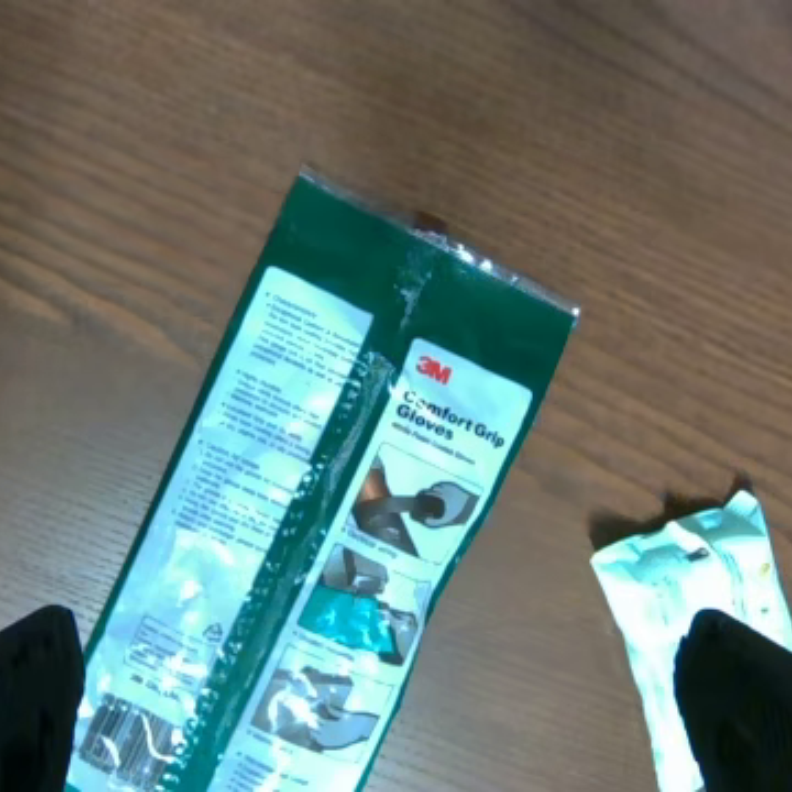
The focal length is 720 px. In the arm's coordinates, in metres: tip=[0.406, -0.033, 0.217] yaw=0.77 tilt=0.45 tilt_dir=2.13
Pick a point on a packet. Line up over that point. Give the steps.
Packet: at (366, 405)
Going straight down, the gripper lands at: (321, 466)
Error right in the picture ~ 0.018 m
Error up in the picture ~ 0.026 m
Picture right, in the arm's axes = (cos(yaw), sin(yaw)) = (cos(0.77), sin(0.77)) = (0.718, 0.696)
Picture up, in the arm's axes = (-sin(yaw), cos(yaw)) = (-0.696, 0.718)
Move = error right * picture right + error up * picture up = 0.018 * (0.718, 0.696) + 0.026 * (-0.696, 0.718) = (-0.005, 0.031) m
New position = tip + move = (0.406, -0.033) + (-0.005, 0.031) = (0.401, -0.002) m
Distance to move = sqrt((-0.005)**2 + 0.031**2) = 0.031 m
Already lined up (within 0.02 m)? 0.031 >= 0.02, so no
